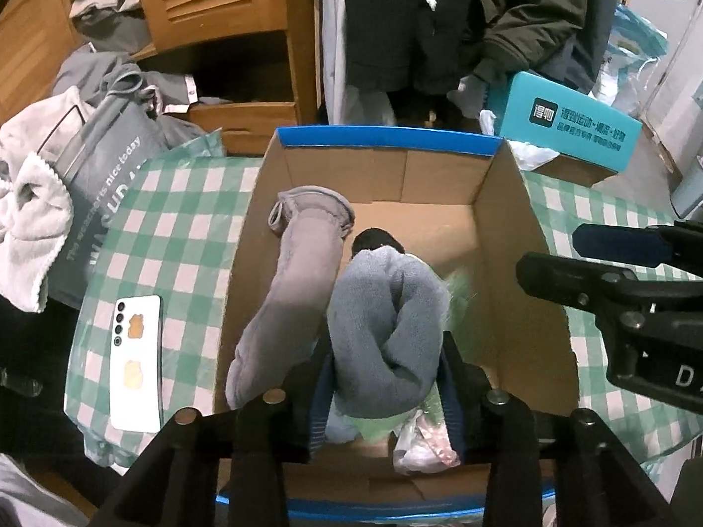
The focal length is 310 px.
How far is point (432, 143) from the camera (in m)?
0.275
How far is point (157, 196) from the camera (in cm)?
34.0
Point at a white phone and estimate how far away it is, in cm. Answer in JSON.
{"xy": [135, 322], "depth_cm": 25.9}
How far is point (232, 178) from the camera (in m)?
0.358
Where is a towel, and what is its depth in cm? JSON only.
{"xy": [390, 302], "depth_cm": 11.8}
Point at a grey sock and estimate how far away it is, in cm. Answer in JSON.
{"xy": [315, 219], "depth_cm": 24.5}
